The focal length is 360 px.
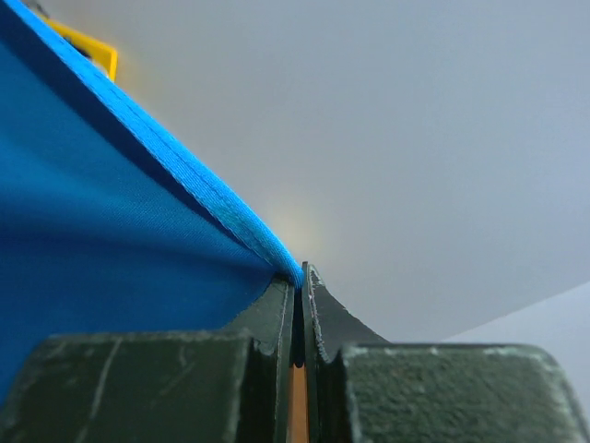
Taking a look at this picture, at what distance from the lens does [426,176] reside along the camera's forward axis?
0.63 m

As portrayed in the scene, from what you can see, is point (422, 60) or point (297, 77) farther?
point (297, 77)

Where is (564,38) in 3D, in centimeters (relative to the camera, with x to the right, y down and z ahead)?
(34.9, -25.1, 47.7)

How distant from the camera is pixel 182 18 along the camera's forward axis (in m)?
0.70

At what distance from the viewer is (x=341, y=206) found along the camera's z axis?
0.73 meters

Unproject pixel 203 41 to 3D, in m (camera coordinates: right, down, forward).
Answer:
(-0.193, -0.362, 0.700)

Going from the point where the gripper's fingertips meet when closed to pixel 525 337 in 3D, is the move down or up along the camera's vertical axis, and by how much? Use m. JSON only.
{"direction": "down", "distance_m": 0.171}

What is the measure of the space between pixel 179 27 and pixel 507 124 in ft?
2.06

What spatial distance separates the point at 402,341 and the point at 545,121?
51.7cm

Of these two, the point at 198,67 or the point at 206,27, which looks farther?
the point at 198,67

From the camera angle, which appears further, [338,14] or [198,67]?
[198,67]

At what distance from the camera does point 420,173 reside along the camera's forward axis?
24.98 inches

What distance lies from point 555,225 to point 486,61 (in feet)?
0.95

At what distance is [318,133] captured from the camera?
68.2 cm

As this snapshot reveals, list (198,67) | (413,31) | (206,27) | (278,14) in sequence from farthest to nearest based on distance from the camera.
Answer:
(198,67) → (206,27) → (278,14) → (413,31)

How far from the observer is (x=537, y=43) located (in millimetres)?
491

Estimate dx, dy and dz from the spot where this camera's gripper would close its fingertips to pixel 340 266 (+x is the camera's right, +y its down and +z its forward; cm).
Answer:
(8.5, 6.7, 64.6)

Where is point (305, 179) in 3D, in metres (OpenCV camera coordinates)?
(0.006, -0.097, 0.738)

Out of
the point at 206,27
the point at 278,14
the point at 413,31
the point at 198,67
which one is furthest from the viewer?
the point at 198,67

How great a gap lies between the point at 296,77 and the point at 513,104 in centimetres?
35.9

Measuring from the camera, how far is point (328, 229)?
0.77m

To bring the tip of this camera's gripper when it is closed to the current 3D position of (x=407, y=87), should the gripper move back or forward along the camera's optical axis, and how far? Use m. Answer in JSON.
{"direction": "forward", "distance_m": 0.434}

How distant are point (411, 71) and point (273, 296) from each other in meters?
0.57

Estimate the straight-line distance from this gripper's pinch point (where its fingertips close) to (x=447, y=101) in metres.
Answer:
0.53

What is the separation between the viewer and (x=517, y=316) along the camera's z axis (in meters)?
0.66

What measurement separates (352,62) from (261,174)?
0.30 meters

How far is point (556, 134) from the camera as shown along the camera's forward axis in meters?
0.53
